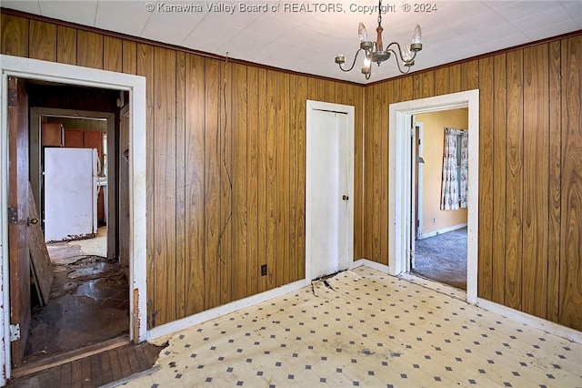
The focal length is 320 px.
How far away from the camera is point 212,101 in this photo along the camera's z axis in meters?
2.92

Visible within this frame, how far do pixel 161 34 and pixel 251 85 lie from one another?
958 millimetres

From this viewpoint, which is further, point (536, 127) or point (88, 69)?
point (536, 127)

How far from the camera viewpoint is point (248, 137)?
3186 mm

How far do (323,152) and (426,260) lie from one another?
7.52ft

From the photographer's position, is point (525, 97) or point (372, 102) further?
point (372, 102)

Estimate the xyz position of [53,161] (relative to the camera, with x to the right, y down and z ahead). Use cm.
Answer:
(-430, -58, 576)

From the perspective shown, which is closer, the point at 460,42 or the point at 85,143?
the point at 460,42

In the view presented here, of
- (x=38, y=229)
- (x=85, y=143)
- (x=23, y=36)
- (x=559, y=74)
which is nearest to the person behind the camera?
(x=23, y=36)

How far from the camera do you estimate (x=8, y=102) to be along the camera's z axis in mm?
2105

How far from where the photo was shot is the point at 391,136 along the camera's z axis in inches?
156

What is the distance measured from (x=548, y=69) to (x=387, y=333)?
101 inches

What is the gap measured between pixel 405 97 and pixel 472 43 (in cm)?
108

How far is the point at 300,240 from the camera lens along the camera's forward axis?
12.1 ft

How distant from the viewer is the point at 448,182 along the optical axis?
6250 millimetres

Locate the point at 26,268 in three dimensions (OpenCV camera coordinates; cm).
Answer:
(-223, 63, 269)

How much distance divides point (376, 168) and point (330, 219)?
0.91 m

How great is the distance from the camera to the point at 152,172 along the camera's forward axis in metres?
2.63

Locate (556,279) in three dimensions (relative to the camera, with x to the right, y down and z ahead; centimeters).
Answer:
(222, 71, 267)

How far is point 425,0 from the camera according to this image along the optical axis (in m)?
1.96

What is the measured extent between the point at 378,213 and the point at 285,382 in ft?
8.51

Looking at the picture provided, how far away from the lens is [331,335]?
2.65m

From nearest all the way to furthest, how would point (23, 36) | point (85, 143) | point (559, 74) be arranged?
point (23, 36) → point (559, 74) → point (85, 143)
